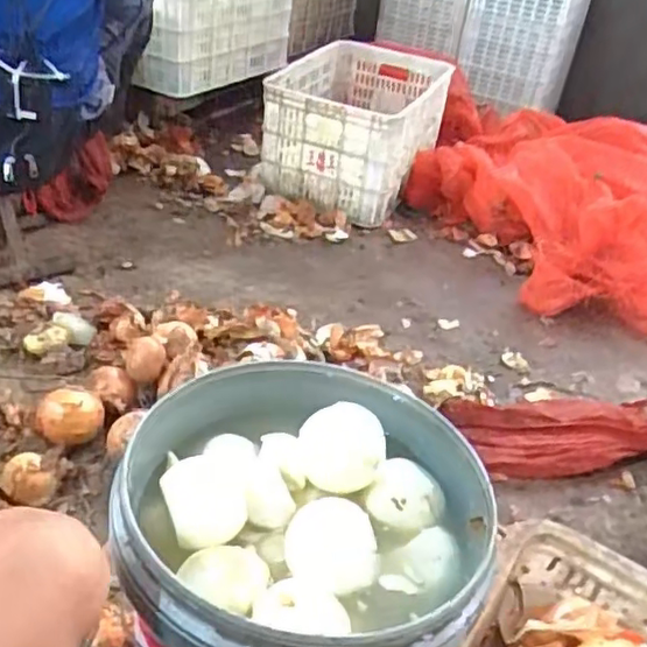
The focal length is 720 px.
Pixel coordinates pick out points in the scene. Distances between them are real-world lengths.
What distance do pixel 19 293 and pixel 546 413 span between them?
94.8 cm

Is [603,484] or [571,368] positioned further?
[571,368]

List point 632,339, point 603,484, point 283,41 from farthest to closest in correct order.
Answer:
point 283,41 → point 632,339 → point 603,484

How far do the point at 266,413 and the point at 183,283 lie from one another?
78.5cm

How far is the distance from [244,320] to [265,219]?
1.654ft

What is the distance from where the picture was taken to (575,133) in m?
1.738

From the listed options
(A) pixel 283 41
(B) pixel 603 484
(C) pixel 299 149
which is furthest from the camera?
(A) pixel 283 41

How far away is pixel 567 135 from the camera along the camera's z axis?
1.726 m

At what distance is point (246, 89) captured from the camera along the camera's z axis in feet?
6.472

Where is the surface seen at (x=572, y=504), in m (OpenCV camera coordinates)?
(0.365, 0.265, 1.057)

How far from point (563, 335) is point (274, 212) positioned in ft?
2.312

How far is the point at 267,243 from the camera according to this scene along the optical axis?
1.620 meters

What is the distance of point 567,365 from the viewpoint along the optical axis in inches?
53.39

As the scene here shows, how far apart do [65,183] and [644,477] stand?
123.3 centimetres

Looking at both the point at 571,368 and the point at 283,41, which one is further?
the point at 283,41

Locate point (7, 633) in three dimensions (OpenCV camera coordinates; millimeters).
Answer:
(-179, 175, 396)

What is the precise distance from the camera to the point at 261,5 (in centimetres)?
196.7

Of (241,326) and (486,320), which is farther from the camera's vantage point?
(486,320)

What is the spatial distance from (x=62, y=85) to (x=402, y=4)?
1453 mm

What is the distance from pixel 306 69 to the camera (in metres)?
1.854

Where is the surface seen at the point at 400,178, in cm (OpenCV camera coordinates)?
(18.5, -34.8, 174.1)

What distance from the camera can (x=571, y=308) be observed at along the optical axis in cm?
146.6

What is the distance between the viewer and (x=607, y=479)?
1.119m
